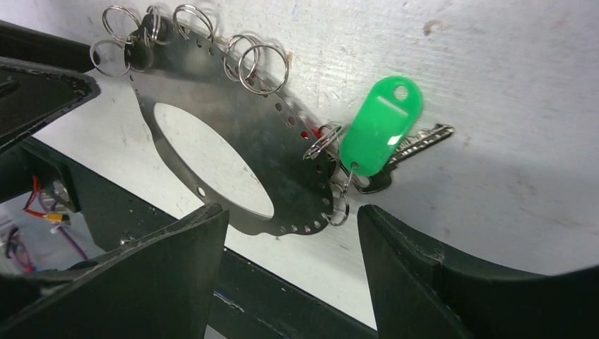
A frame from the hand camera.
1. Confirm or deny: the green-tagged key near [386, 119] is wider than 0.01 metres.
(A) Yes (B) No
(A) Yes
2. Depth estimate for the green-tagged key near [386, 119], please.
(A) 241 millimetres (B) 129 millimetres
(B) 129 millimetres
